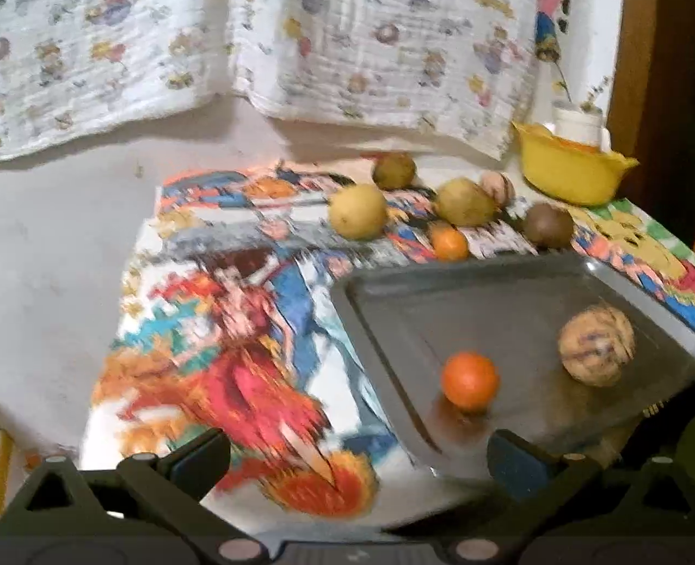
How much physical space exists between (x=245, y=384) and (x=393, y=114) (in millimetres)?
477

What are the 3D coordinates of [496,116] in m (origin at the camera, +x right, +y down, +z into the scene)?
(0.243, -0.283, 0.601)

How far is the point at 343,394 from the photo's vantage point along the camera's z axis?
22.9 centimetres

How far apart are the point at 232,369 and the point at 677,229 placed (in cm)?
93.2

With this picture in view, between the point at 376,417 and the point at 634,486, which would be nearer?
the point at 634,486

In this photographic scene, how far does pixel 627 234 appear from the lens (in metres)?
0.502

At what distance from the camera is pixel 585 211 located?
56.2 centimetres

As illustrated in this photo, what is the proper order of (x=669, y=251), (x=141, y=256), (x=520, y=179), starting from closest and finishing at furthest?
(x=141, y=256)
(x=669, y=251)
(x=520, y=179)

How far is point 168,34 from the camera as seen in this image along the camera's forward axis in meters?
0.412

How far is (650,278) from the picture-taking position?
0.341 m

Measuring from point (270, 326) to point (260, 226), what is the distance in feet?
0.534

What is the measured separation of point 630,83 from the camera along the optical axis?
1.750 ft

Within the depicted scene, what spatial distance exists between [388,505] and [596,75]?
0.828 meters

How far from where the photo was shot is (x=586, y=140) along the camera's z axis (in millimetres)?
529

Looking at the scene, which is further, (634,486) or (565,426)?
(565,426)

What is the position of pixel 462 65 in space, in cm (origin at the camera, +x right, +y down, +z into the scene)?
(17.3, -34.3, 54.6)

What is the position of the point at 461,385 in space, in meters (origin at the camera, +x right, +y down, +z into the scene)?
(0.061, 0.054, 0.203)

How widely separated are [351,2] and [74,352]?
0.740 meters

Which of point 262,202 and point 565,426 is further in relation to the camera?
point 262,202

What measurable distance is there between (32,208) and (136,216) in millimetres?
183

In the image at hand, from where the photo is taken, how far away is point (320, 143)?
572mm

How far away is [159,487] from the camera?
0.075 metres

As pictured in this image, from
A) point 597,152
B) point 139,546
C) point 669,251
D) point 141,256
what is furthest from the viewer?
point 597,152
